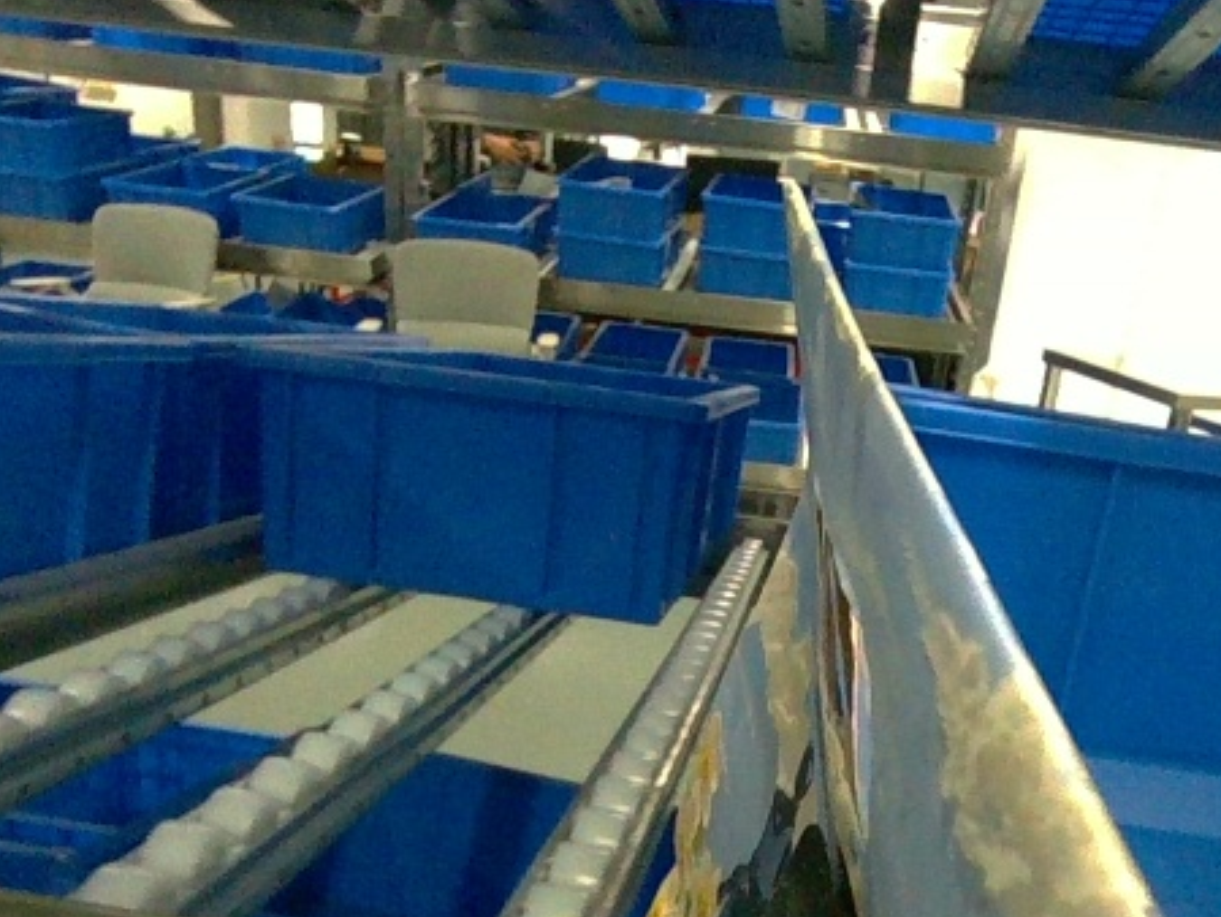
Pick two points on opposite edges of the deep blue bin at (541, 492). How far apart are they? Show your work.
Real size ≈ 32.0 cm
Edge pixels: (265, 470), (695, 505)
Size in the image = sqrt((695 - 265)^2 + (505 - 470)^2) = 431 px
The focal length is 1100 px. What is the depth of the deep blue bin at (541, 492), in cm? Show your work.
Depth = focal length * real size / size in the image = 1100 * 32.0 / 431 = 81.7 cm
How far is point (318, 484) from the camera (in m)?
0.808
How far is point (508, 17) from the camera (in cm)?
101.0
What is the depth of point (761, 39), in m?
1.012
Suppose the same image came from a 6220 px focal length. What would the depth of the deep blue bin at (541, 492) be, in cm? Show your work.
Depth = focal length * real size / size in the image = 6220 * 32.0 / 431 = 461.8 cm
